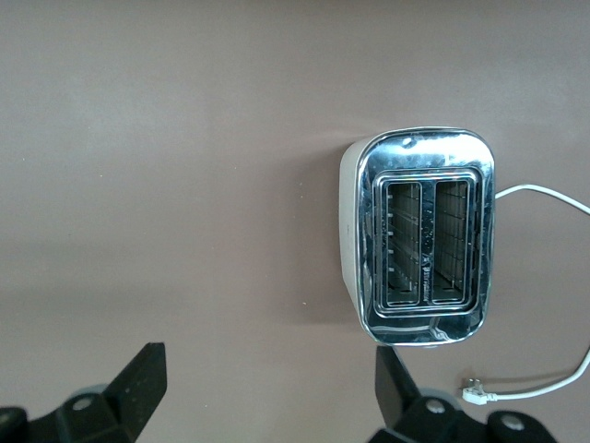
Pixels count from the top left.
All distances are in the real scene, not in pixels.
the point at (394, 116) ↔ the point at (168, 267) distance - 0.432 m
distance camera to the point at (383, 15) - 0.521 m
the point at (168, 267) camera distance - 0.584 m
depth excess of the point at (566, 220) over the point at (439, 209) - 0.131 m
